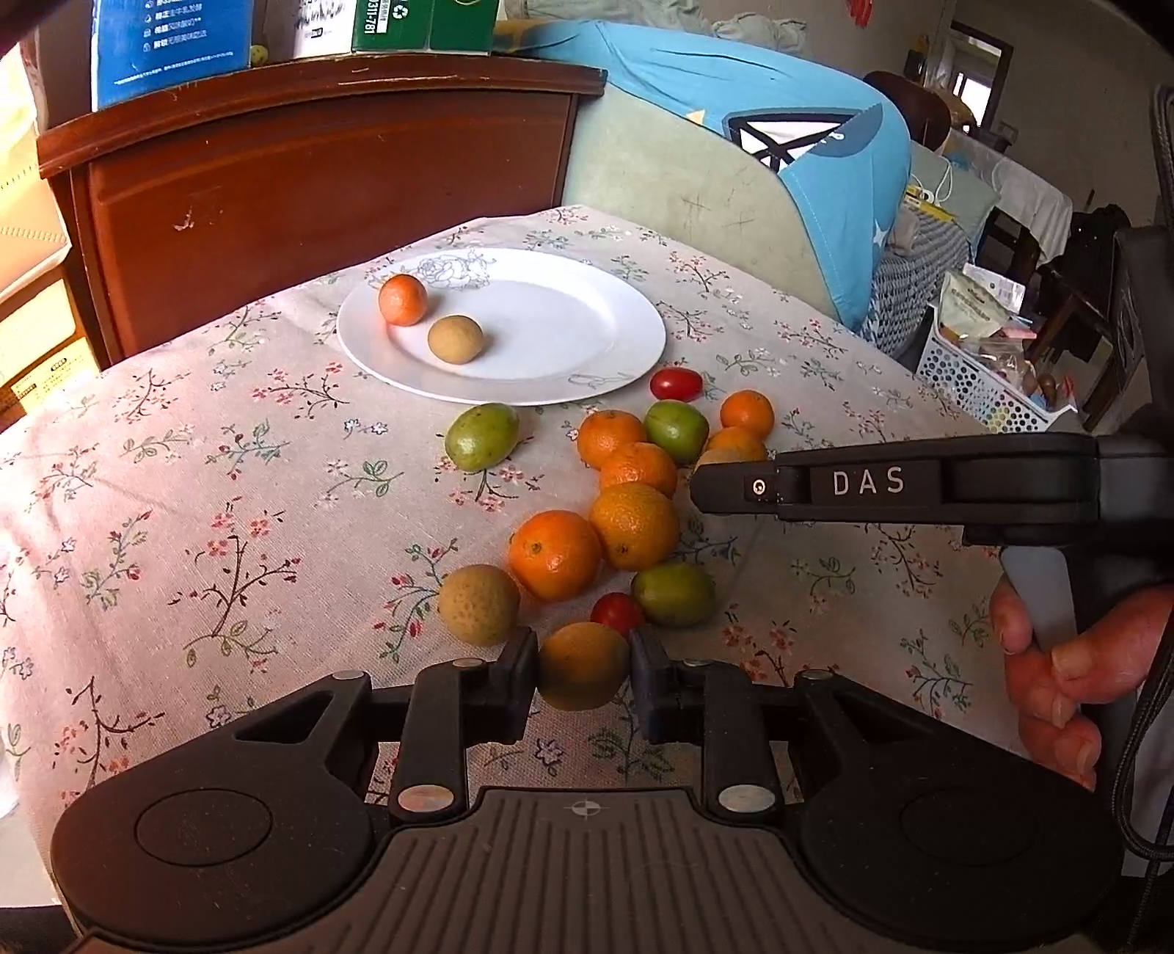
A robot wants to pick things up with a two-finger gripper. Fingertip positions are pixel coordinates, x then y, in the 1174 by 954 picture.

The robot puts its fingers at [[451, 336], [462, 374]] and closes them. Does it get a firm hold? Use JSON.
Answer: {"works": true}

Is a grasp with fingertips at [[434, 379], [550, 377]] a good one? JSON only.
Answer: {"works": false, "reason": "misses"}

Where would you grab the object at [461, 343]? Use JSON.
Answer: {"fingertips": [[401, 353], [508, 348]]}

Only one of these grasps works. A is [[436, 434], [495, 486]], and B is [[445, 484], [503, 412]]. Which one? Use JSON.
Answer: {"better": "A", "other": "blocked"}

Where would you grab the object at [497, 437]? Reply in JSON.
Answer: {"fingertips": [[442, 427], [526, 471]]}

